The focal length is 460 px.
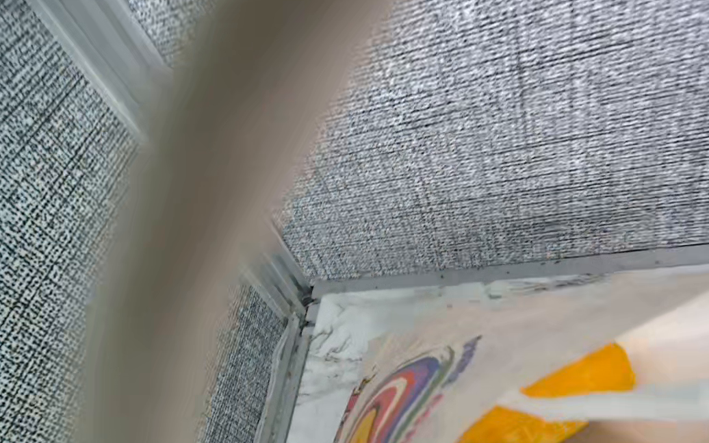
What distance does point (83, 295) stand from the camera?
342 millimetres

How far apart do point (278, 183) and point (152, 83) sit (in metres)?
0.138

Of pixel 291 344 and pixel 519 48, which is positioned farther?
pixel 291 344

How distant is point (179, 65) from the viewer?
15.64 inches

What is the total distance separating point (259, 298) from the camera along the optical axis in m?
0.545

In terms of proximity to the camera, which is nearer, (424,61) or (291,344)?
(424,61)

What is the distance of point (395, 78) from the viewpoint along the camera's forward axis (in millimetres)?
382

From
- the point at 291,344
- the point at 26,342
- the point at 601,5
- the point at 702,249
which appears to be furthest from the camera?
the point at 291,344

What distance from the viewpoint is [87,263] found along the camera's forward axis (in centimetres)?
35.0

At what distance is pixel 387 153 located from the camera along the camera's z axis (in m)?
0.431

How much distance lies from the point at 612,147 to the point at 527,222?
0.318 feet

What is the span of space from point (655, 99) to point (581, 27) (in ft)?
0.272

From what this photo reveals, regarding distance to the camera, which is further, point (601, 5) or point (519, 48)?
point (519, 48)

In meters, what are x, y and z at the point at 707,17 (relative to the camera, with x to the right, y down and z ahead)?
(0.230, -0.122, 0.312)

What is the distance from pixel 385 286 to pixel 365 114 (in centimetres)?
18.3

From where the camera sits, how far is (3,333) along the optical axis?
289mm

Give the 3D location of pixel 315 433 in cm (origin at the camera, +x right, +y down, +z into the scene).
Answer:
(-3.6, 18.7, 41.0)

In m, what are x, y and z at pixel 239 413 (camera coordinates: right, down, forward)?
(-0.124, 0.198, 0.480)

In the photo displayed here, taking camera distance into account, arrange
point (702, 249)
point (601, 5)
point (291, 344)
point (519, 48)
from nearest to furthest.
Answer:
1. point (601, 5)
2. point (519, 48)
3. point (702, 249)
4. point (291, 344)

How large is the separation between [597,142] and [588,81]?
0.053 meters

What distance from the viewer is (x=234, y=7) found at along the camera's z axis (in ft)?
1.154

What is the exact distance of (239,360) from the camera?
1.620 ft
